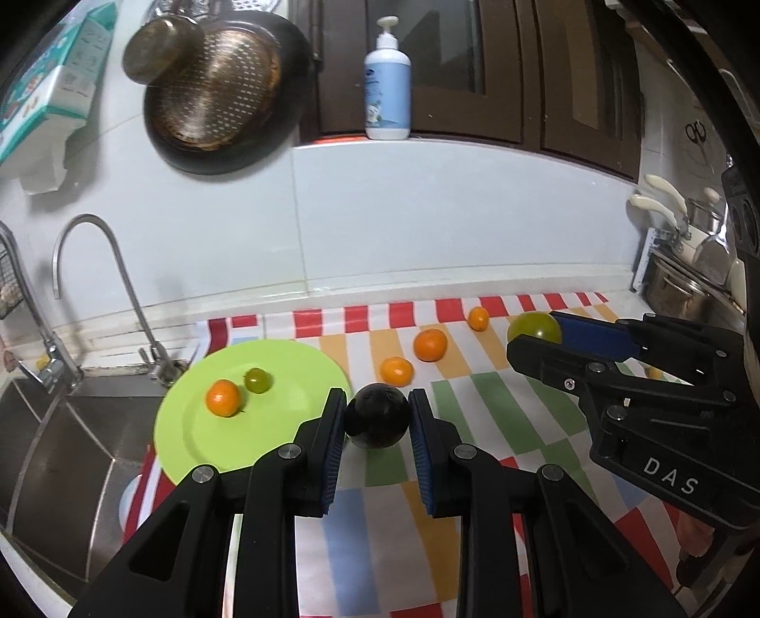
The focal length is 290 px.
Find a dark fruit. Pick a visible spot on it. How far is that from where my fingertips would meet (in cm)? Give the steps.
Where the fingertips would meet: at (376, 399), depth ≈ 13.1 cm
Dark fruit: at (376, 421), depth ≈ 10.7 cm
Ahead = object depth − fingertip depth = 10.7 − 13.1 = -2.4 cm
Right of the fingertips ≈ 0.0 cm
Down from the fingertips ≈ 0.2 cm
Total distance = √(ahead² + right² + down²) = √((-2.4)² + 0.0² + 0.2²) = 2.4 cm
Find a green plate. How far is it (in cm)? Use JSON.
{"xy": [190, 441], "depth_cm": 23.7}
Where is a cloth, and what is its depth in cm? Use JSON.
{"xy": [485, 404], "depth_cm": 28.9}
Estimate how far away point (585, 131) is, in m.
0.373
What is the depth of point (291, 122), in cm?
27.1
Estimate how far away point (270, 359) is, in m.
0.340
